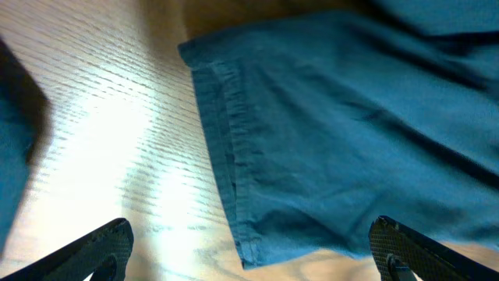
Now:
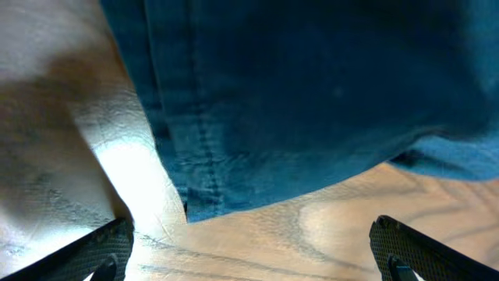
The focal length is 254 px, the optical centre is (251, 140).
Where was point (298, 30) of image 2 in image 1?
[290, 216]
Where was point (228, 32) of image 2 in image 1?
[268, 222]
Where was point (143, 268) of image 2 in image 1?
out of view
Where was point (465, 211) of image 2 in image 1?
hidden
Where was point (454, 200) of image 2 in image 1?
hidden
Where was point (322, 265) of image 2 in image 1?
out of view
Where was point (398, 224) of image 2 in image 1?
on the gripper
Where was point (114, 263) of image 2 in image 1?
on the gripper
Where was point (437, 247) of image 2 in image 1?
on the gripper
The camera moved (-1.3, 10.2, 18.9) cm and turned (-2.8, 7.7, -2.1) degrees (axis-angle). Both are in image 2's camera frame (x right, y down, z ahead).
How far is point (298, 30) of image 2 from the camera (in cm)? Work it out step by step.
Same point in image 1: (290, 216)
Lens distortion: small
With the camera's turn undone = (290, 216) rotated by (2.8, -7.7, 2.1) degrees = (253, 203)
Parallax in y = 203 - 30 = 173 px
Pixels from centre = 203 - 140 = 63 px
Depth = (focal length * move down - pixels from centre * move ahead) / parallax = (254 * 10.2 - 63 * 18.9) / 173 = (2590.8 - 1190.7) / 173 = 1400.1 / 173 = 8.1 cm
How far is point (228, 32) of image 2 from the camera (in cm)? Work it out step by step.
Same point in image 1: (268, 222)
Lens distortion: small
With the camera's turn undone = (268, 222) rotated by (2.8, -7.7, 2.1) degrees = (231, 208)
Parallax in y = 208 - 32 = 176 px
Pixels from centre = 208 - 140 = 68 px
Depth = (focal length * move down - pixels from centre * move ahead) / parallax = (254 * 10.2 - 68 * 18.9) / 176 = (2590.8 - 1285.2) / 176 = 1305.6 / 176 = 7.4 cm
